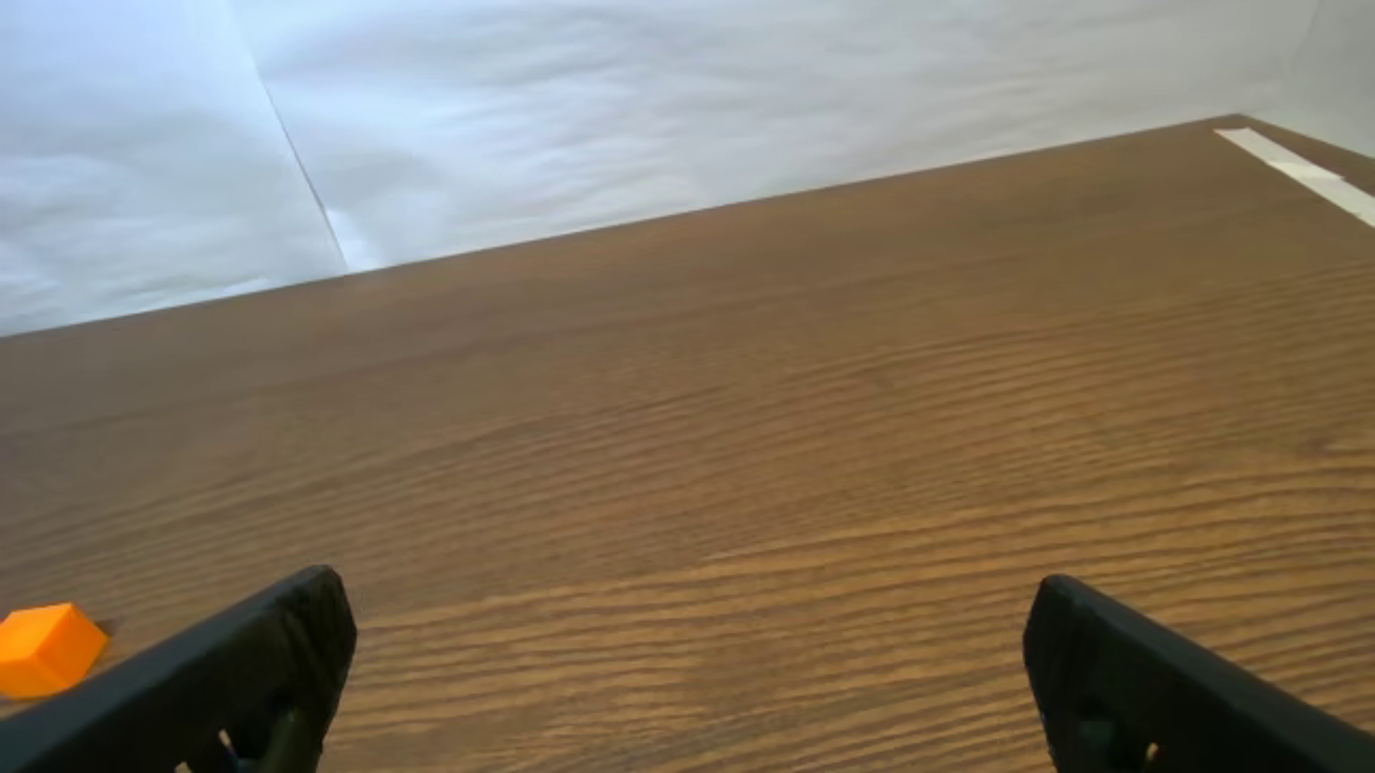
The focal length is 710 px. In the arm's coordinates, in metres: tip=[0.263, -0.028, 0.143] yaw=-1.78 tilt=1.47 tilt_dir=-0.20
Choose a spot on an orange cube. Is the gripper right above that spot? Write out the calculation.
Orange cube: at (54, 640)
Going straight down, the gripper lands: below the image
Gap right in the image ≈ -0.289 m
Gap up in the image ≈ 0.114 m
Image right, in the arm's axes = (cos(yaw), sin(yaw)) = (cos(-1.78), sin(-1.78)) = (-0.208, -0.978)
Image up, in the arm's axes = (-sin(yaw), cos(yaw)) = (0.978, -0.208)
Move = gap right * image right + gap up * image up = -0.289 * (-0.208, -0.978) + 0.114 * (0.978, -0.208) = (0.172, 0.259) m
Goal = tip + move = (0.263, -0.028) + (0.172, 0.259) = (0.435, 0.231) m
Distance to move = sqrt(0.172^2 + 0.259^2) = 0.311 m
Lined up (within 0.02 m)? 0.311 >= 0.02, so no
